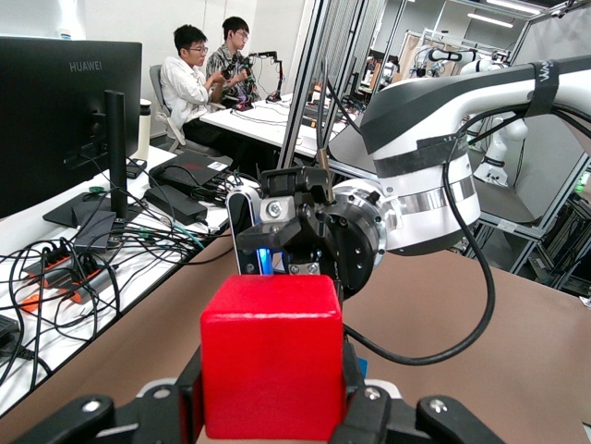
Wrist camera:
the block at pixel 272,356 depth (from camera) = 0.12 metres
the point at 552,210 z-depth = 1.98 metres
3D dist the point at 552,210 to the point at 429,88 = 2.10 metres
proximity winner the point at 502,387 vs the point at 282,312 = the point at 282,312
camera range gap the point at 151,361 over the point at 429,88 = 0.30 metres
